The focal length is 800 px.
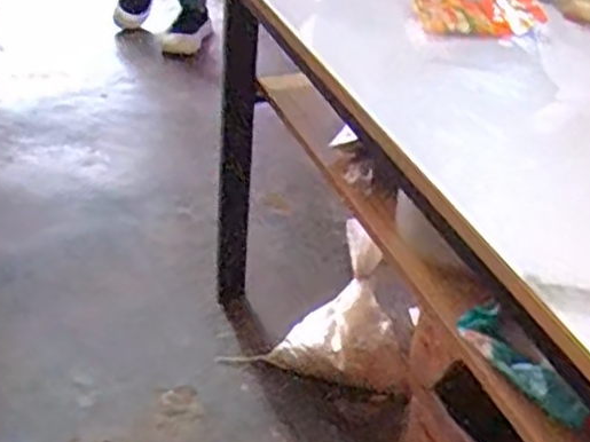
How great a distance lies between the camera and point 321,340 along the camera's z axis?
1.35 meters

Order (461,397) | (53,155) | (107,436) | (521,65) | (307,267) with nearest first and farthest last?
1. (521,65)
2. (461,397)
3. (107,436)
4. (307,267)
5. (53,155)

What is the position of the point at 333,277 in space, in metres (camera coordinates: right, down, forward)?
(0.075, 0.110, 1.557)

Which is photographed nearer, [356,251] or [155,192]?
[356,251]

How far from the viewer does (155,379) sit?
1.35 meters

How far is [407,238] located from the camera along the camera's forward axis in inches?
35.96

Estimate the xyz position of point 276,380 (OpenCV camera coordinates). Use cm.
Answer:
(-3.0, 26.5, 133.3)

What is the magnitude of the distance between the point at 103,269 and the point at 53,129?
0.47 metres

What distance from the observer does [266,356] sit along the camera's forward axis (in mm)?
1362

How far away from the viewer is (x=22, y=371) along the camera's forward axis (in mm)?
1312

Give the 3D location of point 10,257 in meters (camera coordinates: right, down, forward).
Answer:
(-0.540, 0.069, 1.531)

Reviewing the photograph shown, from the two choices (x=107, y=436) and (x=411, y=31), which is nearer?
(x=411, y=31)

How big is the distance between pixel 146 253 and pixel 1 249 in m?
0.27

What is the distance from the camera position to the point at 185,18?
2419mm

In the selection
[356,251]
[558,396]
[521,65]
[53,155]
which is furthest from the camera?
[53,155]

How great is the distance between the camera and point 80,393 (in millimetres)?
1293

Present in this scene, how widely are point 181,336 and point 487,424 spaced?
0.69m

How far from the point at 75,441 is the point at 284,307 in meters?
0.51

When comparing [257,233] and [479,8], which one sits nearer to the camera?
[479,8]

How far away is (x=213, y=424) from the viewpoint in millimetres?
1274

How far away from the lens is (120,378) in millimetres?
1365

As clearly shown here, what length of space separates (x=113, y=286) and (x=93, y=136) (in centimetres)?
49.7

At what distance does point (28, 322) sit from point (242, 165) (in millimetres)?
464
